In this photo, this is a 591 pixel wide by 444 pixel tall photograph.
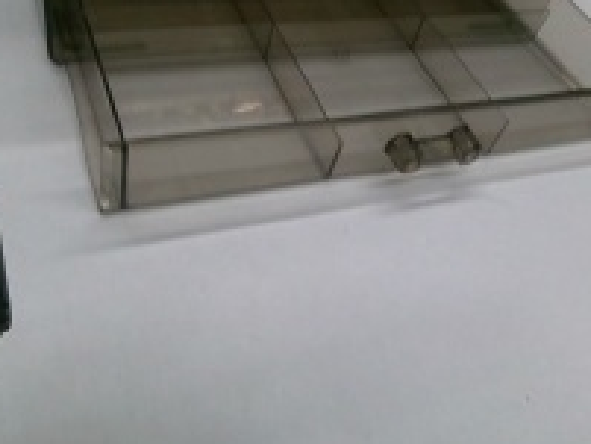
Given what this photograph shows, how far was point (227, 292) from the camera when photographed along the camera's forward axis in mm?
187

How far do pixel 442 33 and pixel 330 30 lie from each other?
2.25 inches

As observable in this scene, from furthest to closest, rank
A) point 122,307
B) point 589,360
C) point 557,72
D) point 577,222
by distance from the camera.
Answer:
point 557,72 → point 577,222 → point 589,360 → point 122,307

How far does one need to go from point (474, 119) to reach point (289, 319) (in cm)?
10.2

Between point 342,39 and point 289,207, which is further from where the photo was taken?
point 342,39

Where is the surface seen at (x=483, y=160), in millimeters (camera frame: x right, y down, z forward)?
(73, -24, 252)

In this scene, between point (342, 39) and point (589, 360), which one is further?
point (342, 39)

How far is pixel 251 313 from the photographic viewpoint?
184 millimetres

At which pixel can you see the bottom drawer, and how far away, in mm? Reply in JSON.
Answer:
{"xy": [357, 89], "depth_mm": 262}

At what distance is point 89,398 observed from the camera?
158 mm

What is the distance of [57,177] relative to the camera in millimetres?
200

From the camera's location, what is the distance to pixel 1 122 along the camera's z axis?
0.210m

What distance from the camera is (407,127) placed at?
0.715 ft

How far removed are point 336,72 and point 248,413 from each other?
15.4 centimetres

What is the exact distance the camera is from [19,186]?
0.637 feet

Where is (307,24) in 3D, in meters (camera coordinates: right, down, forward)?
(0.005, -0.088, 0.283)

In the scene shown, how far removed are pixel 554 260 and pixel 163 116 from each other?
14.6cm

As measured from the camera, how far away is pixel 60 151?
207 millimetres
